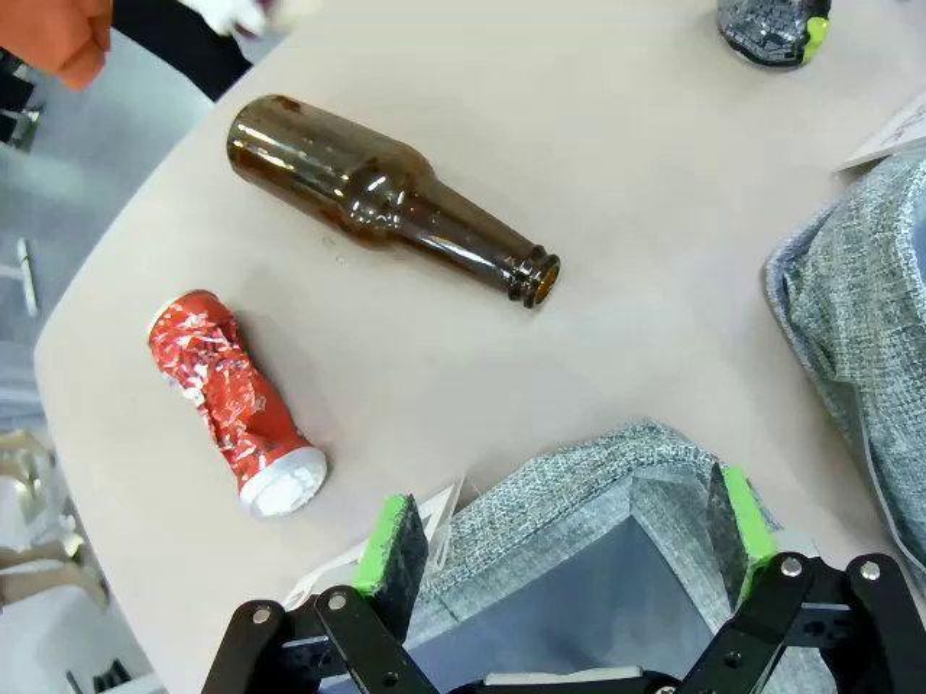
I'm curious how wide the brown bottle at (384,195) is. I need it in mm.
=> 47
dist the crushed red can at (232,402) to the brown bottle at (384,195) (mm)?
=> 126
